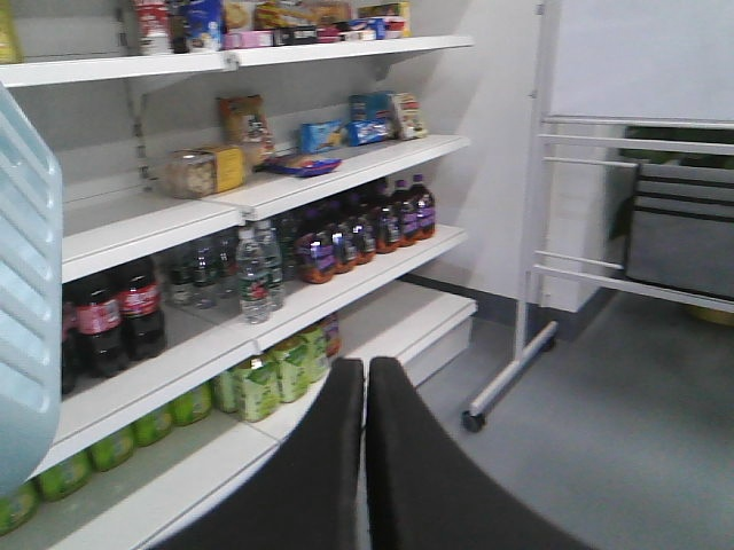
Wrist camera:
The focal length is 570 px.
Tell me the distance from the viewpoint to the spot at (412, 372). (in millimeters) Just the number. 1681
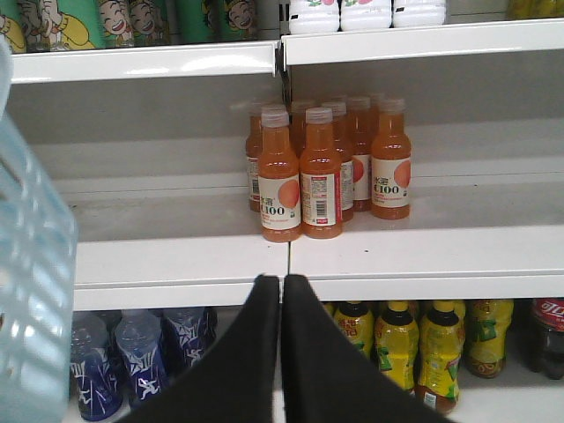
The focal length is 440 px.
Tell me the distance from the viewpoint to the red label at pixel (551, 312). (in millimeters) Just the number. 727
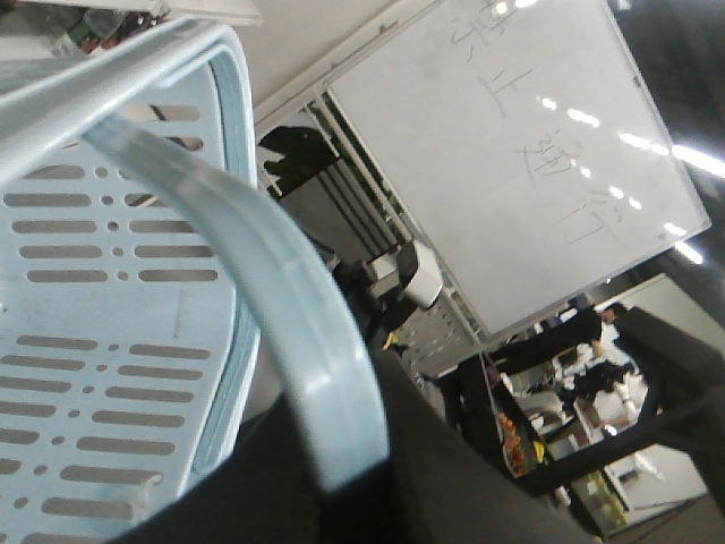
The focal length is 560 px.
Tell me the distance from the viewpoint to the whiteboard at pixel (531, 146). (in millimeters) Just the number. 1868
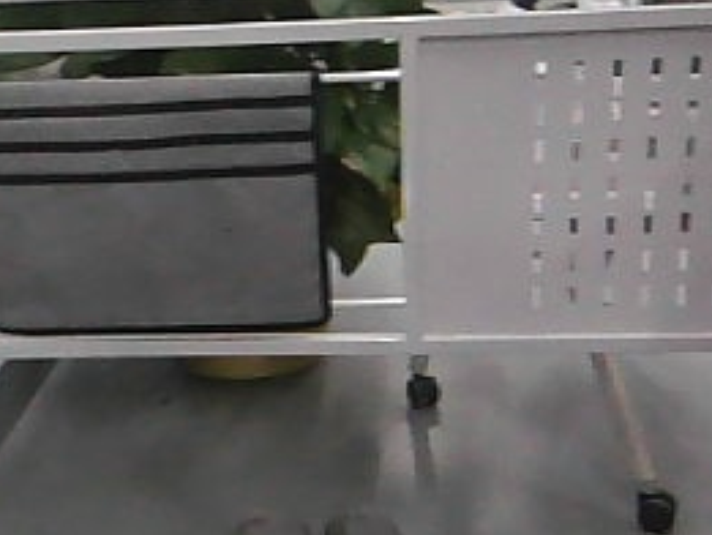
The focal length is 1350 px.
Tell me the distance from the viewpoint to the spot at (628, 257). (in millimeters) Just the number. 1474
